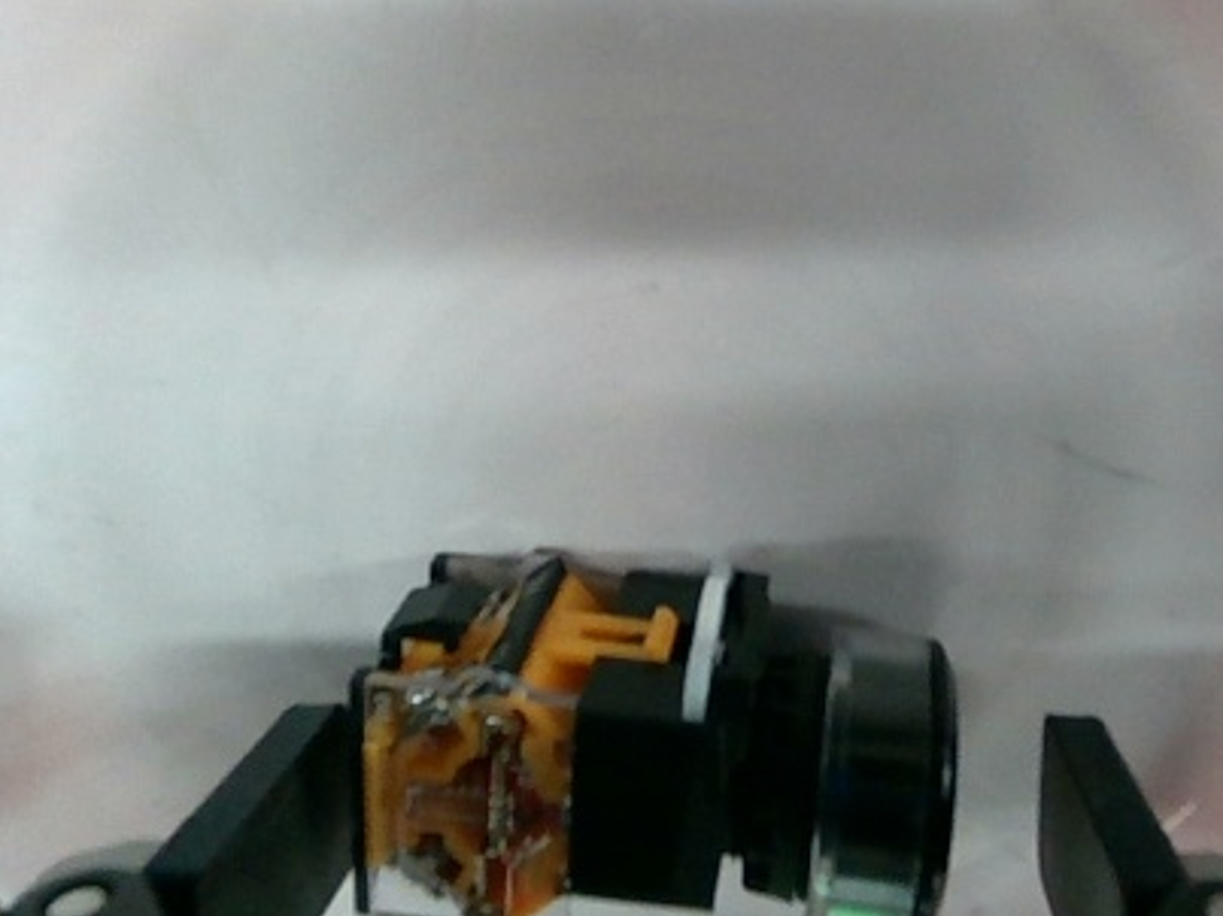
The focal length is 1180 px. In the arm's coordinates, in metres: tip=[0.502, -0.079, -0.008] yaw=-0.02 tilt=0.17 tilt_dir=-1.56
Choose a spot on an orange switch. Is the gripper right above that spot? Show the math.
Orange switch: pixel (608, 750)
Where the gripper would land: (706, 741)
Error right in the picture: about -0.008 m
Error up in the picture: about 0.022 m
Picture right, in the arm's axes = (cos(yaw), sin(yaw)) = (cos(-0.02), sin(-0.02)) = (1.000, -0.020)
Picture up, in the arm's axes = (-sin(yaw), cos(yaw)) = (0.020, 1.000)
Move = error right * picture right + error up * picture up = -0.008 * (1.000, -0.020) + 0.022 * (0.020, 1.000) = (-0.008, 0.022) m
Goal = tip + move = (0.502, -0.079) + (-0.008, 0.022) = (0.494, -0.057) m
Distance to move = sqrt((-0.008)^2 + 0.022^2) = 0.023 m
Lined up (within 0.02 m)? 0.023 >= 0.02, so no
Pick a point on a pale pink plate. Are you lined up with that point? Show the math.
Pale pink plate: pixel (714, 37)
Where the gripper would land: (706, 741)
Error right in the picture: about 0.004 m
Error up in the picture: about 0.096 m
Picture right, in the arm's axes = (cos(yaw), sin(yaw)) = (cos(-0.02), sin(-0.02)) = (1.000, -0.020)
Picture up, in the arm's axes = (-sin(yaw), cos(yaw)) = (0.020, 1.000)
Move = error right * picture right + error up * picture up = 0.004 * (1.000, -0.020) + 0.096 * (0.020, 1.000) = (0.006, 0.096) m
Goal = tip + move = (0.502, -0.079) + (0.006, 0.096) = (0.508, 0.017) m
Distance to move = sqrt(0.006^2 + 0.096^2) = 0.096 m
Lined up (within 0.02 m)? 0.096 >= 0.02, so no
